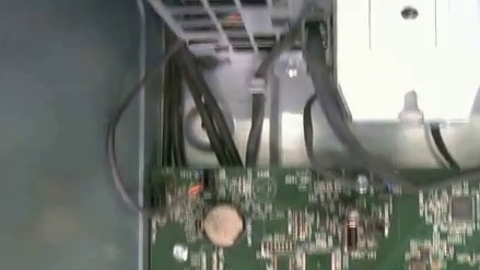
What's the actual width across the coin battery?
The physical width of the coin battery comes out to 22 millimetres.
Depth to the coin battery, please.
The coin battery sits 221 millimetres from the camera.
